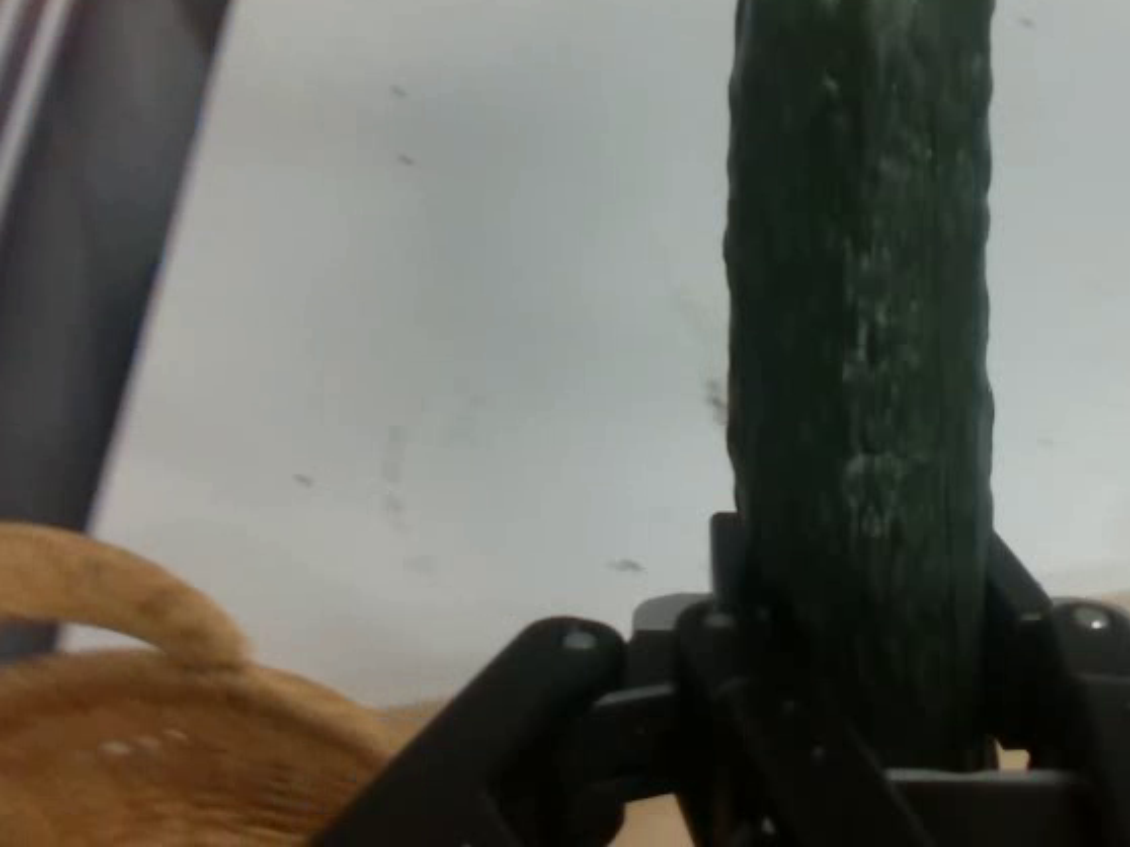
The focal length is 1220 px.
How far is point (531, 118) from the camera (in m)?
0.47
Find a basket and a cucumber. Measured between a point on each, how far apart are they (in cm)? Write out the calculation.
Basket: at (177, 744), depth ≈ 34.1 cm
Cucumber: at (861, 410), depth ≈ 13.6 cm
Offset in the image plane ≈ 18.4 cm
Depth offset = 34.1 - 13.6 = 20.5 cm
Distance = sqrt(offset in the image plane^2 + depth offset^2) = sqrt(18.4^2 + 20.5^2) = 27.5 cm
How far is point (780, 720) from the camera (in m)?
0.11
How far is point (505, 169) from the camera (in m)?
0.47
